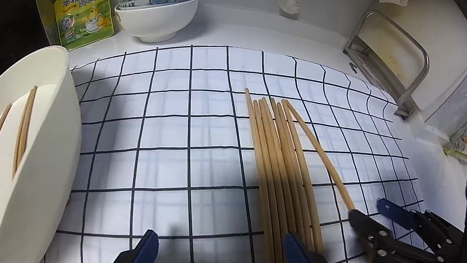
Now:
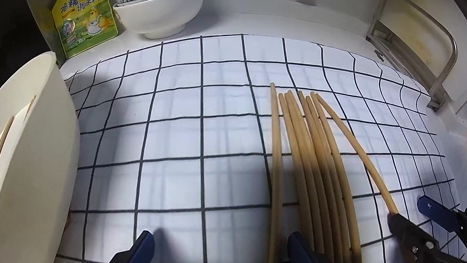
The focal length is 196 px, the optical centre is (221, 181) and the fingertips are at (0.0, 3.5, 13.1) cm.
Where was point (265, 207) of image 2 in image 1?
[238, 188]
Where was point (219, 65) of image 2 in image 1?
[205, 72]
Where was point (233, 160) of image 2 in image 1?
[214, 151]
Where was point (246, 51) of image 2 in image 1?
[229, 61]
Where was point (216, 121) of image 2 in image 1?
[201, 120]
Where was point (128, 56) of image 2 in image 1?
[125, 57]
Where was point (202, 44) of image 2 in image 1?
[192, 53]
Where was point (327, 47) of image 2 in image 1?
[301, 60]
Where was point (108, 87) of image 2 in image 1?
[106, 84]
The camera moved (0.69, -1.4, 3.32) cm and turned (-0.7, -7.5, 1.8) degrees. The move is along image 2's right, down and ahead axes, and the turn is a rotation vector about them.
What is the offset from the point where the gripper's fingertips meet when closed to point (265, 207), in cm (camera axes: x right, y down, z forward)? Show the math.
In image 1: (238, 188)
Lens distortion: small
With the camera's turn undone = (238, 188) rotated by (0.7, 7.5, -1.8) degrees = (264, 185)
Shift in y = 185 - 207 = -22 px
Pixels from centre = 185 - 181 = 4 px
Depth = (focal length · move down - pixels from centre · move ahead) / shift = (196 · (-1.4) - 4 · 3.32) / (-22) = (-274.4 - 13.28) / (-22) = -287.68 / (-22) = 13.1 cm
Right of the camera = (x - centre x) · depth / focal length = (265 - 221) · 13.1 / 196 = 2.9 cm
Down from the camera = (y - centre y) · depth / focal length = (207 - 181) · 13.1 / 196 = 1.7 cm
From the fingertips = (right, down, depth) - fingertips = (2.9, 1.7, 13.1) - (0.0, 3.5, 13.1) = (2.9, -1.8, 0.0) cm
Between the fingers? maybe
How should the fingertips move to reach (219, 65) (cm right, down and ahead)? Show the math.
In image 1: (205, 72)
Lens distortion: too large to triangulate
Estimated depth ≈ 18.3 cm
Right of the camera ≈ -0.2 cm
Down from the camera ≈ -12.4 cm
From the fingertips = (right, down, depth) - fingertips = (-0.2, -12.4, 18.3) - (0.0, 3.5, 13.1) = (-0.2, -15.9, 5.2) cm
Between the fingers? no
